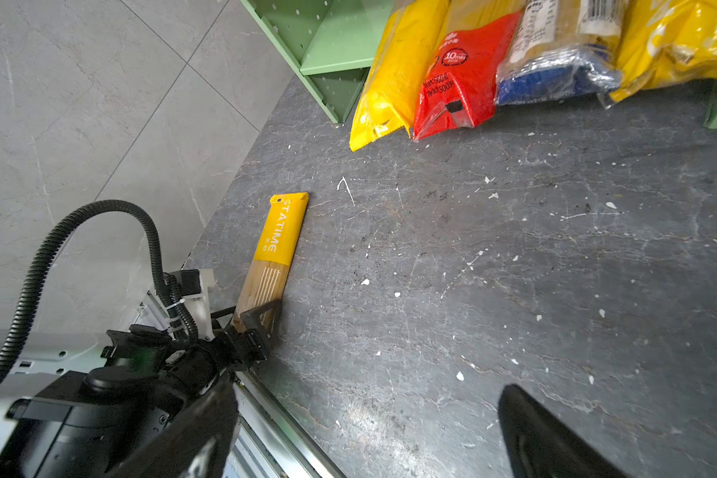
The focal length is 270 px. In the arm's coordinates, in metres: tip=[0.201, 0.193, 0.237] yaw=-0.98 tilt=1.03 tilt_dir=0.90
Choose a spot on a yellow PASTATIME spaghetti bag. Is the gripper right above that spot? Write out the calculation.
Yellow PASTATIME spaghetti bag: pixel (277, 238)
Going straight down, the gripper lands at: (469, 393)
Offset right in the picture ≈ -0.277 m
Offset up in the picture ≈ 0.226 m
Picture right, in the arm's axes = (cos(yaw), sin(yaw)) = (cos(-0.98), sin(-0.98)) = (0.557, -0.830)
Picture up, in the arm's axes = (-sin(yaw), cos(yaw)) = (0.830, 0.557)
Move = offset right · picture right + offset up · picture up = -0.277 · (0.557, -0.830) + 0.226 · (0.830, 0.557) = (0.033, 0.356) m
Goal = tip + move = (0.201, 0.193) + (0.033, 0.356) = (0.234, 0.549) m
Length of the move = √(0.033² + 0.356²) = 0.358 m
Lined up (within 0.02 m)? 0.358 ≥ 0.02, so no
